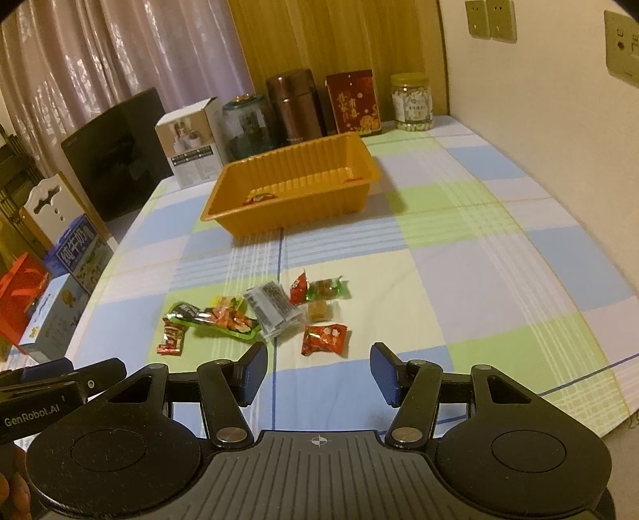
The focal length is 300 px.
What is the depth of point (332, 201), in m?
0.421
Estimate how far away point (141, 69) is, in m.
1.115
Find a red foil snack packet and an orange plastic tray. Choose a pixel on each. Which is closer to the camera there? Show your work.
Red foil snack packet: pixel (322, 338), depth ≈ 29.1 cm
Orange plastic tray: pixel (318, 179), depth ≈ 54.9 cm
Compare the depths: 29.1 < 54.9
Closer to the camera: red foil snack packet
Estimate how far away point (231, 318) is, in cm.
32.0
